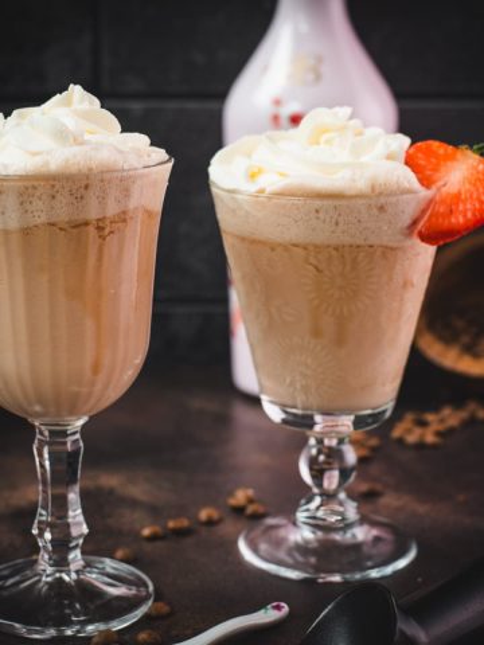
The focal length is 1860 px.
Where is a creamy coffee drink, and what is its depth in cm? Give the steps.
Location: (323, 260)
Edge pixels: (307, 117), (342, 410)
Apparent size = sqrt((342 - 307)^2 + (410 - 117)^2) = 295 px
Real size: about 11.0 cm
Depth = focal length * real size / apparent size = 1860 * 11.0 / 295 = 69.4 cm
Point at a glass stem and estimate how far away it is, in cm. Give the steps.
Location: (59, 495)
Edge pixels: (57, 422), (62, 569)
Apparent size = sqrt((62 - 57)^2 + (569 - 422)^2) = 147 px
Real size: about 5.4 cm
Depth = focal length * real size / apparent size = 1860 * 5.4 / 147 = 68.3 cm
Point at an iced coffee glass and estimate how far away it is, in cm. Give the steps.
Location: (327, 358)
Edge pixels: (324, 196), (332, 578)
Apparent size = sqrt((332 - 324)^2 + (578 - 196)^2) = 382 px
Real size: about 14.4 cm
Depth = focal length * real size / apparent size = 1860 * 14.4 / 382 = 70.1 cm
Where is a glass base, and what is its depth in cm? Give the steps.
Location: (327, 550)
Edge pixels: (239, 547), (416, 551)
Apparent size = sqrt((416 - 239)^2 + (551 - 547)^2) = 177 px
Real size: about 7.0 cm
Depth = focal length * real size / apparent size = 1860 * 7.0 / 177 = 73.6 cm
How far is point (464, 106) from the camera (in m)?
0.968
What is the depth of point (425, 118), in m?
0.969
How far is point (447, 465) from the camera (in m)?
0.827
